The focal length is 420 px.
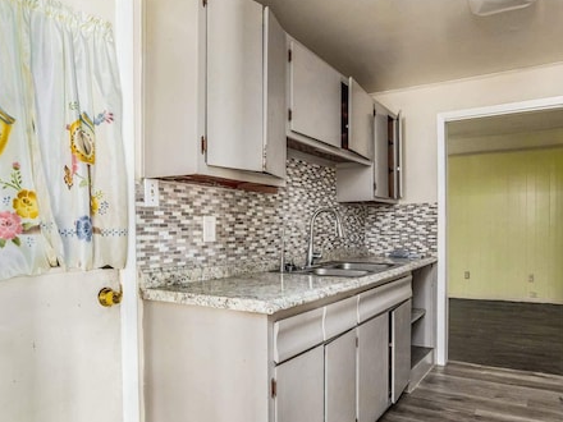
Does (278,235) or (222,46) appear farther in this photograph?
(278,235)

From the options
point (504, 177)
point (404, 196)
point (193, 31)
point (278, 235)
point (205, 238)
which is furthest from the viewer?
point (504, 177)

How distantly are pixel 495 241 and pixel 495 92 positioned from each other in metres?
3.67

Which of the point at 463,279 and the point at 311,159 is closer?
the point at 311,159

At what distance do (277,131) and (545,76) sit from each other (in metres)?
2.38

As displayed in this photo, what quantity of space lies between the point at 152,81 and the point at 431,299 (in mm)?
2705

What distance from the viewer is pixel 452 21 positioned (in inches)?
95.9

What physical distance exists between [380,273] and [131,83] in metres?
1.47

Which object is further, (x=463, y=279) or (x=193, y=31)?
(x=463, y=279)

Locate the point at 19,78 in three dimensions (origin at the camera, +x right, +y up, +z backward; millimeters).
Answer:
(-805, 407, -1347)

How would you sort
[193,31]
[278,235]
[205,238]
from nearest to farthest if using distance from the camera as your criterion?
[193,31]
[205,238]
[278,235]

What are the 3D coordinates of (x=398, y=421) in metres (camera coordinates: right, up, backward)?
(0.68, -1.22, -2.39)

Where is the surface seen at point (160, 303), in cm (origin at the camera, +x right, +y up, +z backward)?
(-48, -37, -167)

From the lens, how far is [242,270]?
2204mm

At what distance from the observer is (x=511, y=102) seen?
127 inches

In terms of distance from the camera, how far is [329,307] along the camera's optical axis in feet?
5.77

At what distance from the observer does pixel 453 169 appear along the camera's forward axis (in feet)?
21.8

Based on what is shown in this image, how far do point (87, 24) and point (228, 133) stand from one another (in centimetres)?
62

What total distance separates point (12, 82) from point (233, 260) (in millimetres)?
1205

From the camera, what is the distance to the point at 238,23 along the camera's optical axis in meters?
1.76

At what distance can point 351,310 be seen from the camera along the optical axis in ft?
6.36

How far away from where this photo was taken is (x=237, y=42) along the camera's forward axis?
175 cm

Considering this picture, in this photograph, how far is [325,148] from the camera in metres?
2.46
